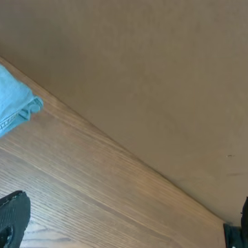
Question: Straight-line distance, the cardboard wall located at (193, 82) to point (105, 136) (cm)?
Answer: Approx. 30 cm

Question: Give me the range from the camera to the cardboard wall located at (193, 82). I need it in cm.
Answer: Approx. 36 cm

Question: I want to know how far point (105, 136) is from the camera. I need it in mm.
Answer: Approx. 597 mm

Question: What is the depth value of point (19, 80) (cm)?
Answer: Approx. 50 cm

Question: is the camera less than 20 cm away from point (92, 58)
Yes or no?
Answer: No

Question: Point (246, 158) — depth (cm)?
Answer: Approx. 48 cm

